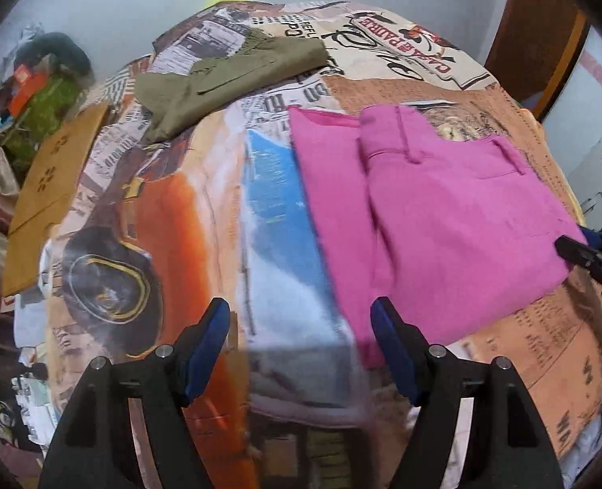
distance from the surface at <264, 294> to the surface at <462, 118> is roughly 33.9 cm
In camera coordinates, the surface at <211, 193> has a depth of 19.6 cm.
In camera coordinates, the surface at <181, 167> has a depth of 25.7 cm.
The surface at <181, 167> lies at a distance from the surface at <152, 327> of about 18.3 cm.
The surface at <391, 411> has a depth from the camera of 9.1 cm.
